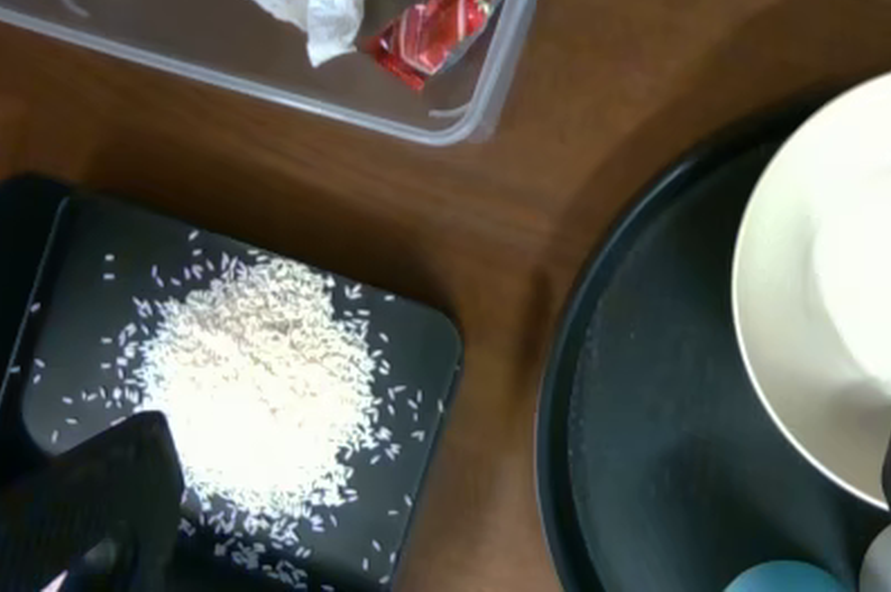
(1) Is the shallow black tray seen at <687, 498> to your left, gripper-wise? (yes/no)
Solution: No
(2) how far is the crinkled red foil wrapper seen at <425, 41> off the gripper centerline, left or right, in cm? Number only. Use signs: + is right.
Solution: -5.8
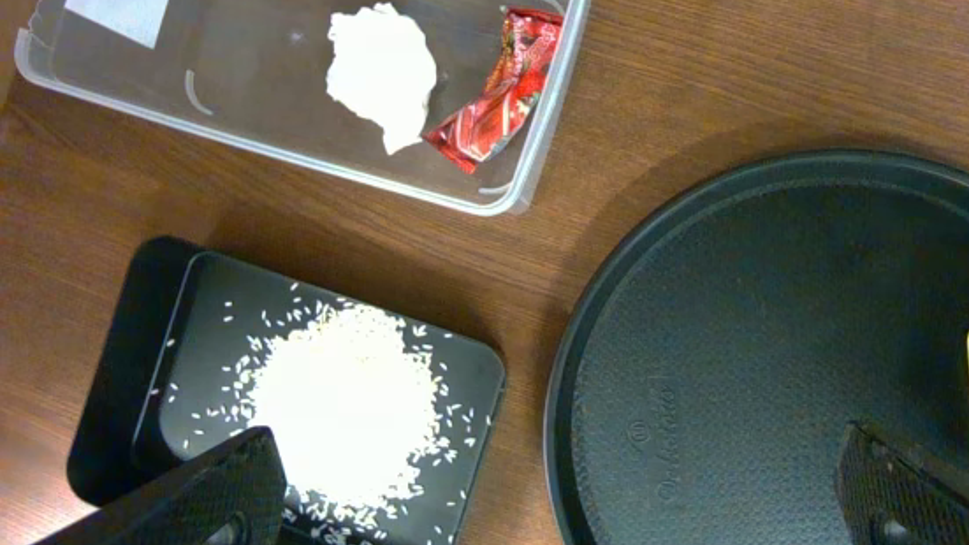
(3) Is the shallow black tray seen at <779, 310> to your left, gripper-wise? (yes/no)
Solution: No
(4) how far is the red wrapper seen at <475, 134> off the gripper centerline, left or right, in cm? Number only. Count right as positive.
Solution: -5.9
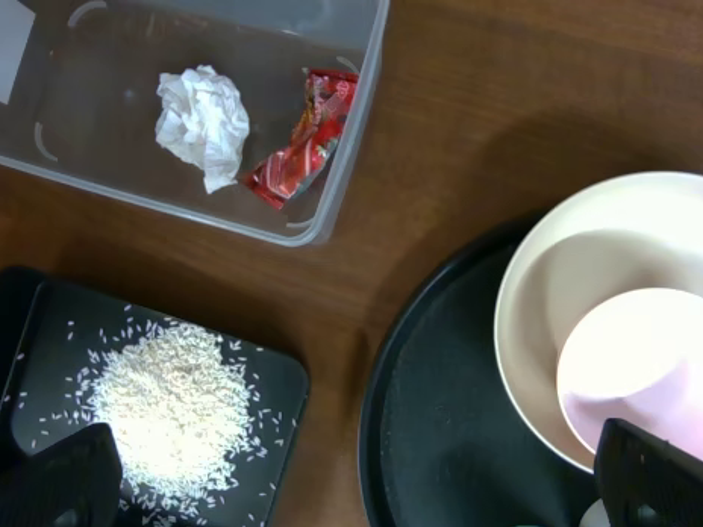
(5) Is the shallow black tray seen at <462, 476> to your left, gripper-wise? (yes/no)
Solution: No
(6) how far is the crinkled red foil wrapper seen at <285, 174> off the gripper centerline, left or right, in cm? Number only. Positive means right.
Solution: -5.8
